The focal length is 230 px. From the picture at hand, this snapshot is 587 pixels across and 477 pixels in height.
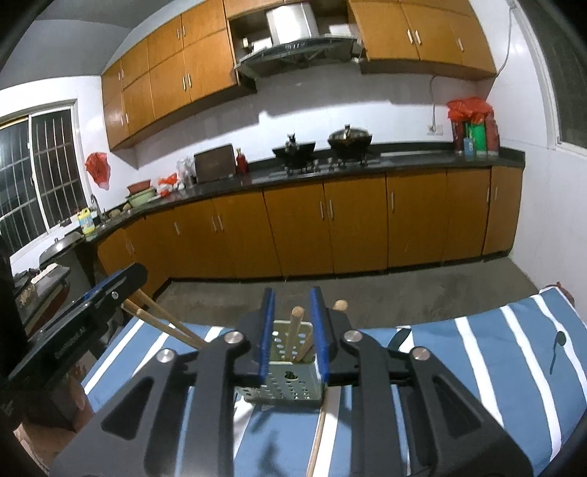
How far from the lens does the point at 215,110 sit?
68.11 inches

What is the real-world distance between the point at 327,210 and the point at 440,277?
0.94 m

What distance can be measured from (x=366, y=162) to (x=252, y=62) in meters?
1.03

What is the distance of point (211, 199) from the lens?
147.8cm

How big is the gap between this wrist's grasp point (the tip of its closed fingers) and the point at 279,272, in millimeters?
1537

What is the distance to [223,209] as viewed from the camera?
149.2 cm

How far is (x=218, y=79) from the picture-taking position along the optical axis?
1.27m

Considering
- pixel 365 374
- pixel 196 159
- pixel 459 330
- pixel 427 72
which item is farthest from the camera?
pixel 196 159

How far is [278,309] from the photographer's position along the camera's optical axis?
1421 millimetres

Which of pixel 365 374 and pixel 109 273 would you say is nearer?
pixel 365 374

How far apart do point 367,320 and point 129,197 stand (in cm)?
242.3

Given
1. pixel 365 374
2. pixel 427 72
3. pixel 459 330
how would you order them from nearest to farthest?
1. pixel 365 374
2. pixel 459 330
3. pixel 427 72

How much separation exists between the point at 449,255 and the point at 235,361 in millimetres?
1703

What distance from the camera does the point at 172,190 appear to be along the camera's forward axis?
6.572 feet

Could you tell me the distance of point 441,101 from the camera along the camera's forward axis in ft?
4.32

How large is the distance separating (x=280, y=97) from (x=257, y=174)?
2.310 feet

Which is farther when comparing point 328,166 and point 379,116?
point 379,116

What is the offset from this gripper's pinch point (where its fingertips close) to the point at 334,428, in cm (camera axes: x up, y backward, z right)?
(-23.2, -10.2, 5.9)

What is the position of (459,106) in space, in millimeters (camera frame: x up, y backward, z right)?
(1075, -1197, 1350)

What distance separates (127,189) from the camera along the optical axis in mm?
1982

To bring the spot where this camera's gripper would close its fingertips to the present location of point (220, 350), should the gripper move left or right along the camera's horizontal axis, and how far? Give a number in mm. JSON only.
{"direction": "left", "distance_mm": 26}

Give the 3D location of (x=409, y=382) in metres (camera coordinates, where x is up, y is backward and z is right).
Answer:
(-0.051, -0.061, 0.043)

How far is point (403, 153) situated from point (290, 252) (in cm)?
119.7

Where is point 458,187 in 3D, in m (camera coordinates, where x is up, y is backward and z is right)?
(0.329, -1.118, 1.060)

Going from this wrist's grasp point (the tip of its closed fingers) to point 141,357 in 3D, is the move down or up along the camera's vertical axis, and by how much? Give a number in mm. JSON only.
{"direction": "down", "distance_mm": 238}

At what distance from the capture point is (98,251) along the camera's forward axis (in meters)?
1.18

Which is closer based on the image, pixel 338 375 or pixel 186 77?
pixel 338 375
